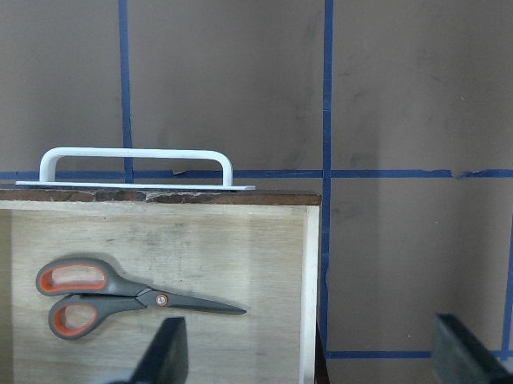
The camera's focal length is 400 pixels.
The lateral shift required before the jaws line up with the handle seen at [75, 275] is 0.204m to the left.
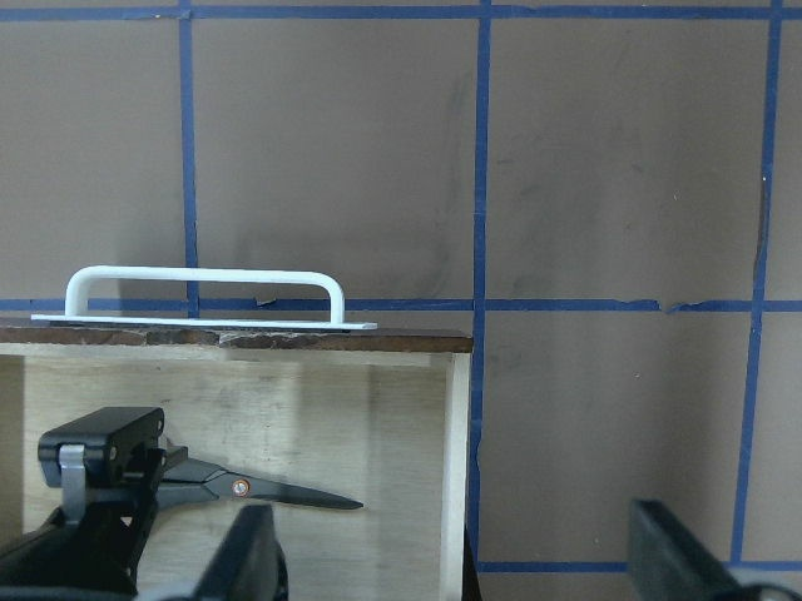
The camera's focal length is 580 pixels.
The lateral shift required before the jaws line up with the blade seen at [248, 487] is 0.114m to the left.
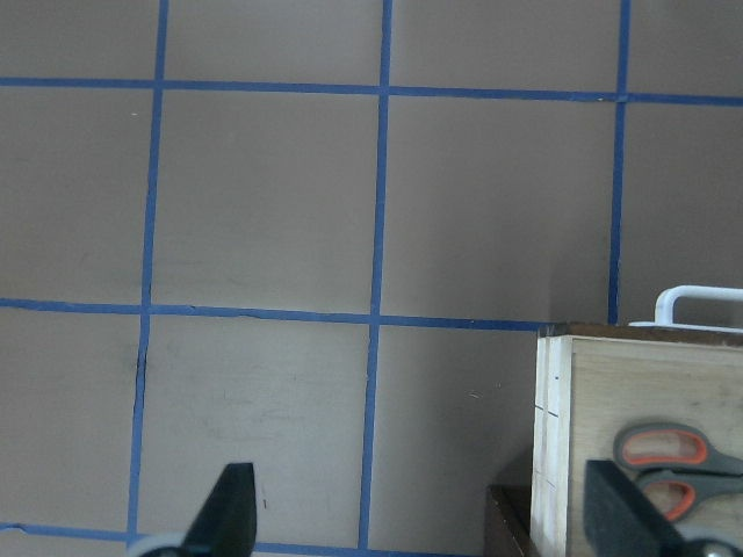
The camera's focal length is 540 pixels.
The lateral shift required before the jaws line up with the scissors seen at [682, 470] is 0.224m to the right.
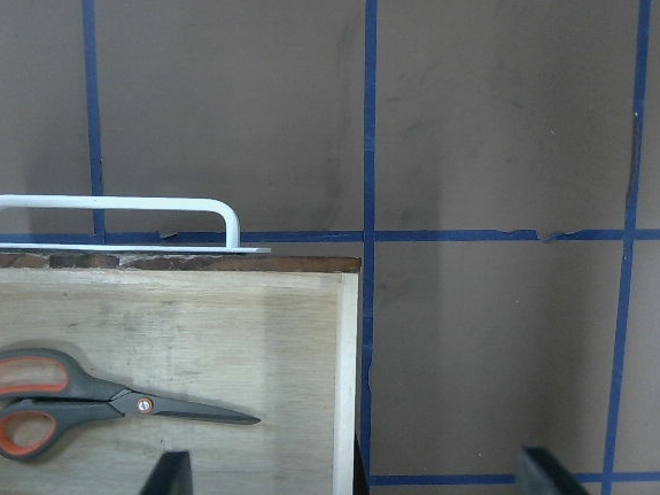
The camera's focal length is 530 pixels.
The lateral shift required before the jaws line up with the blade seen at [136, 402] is 0.134m to the left.
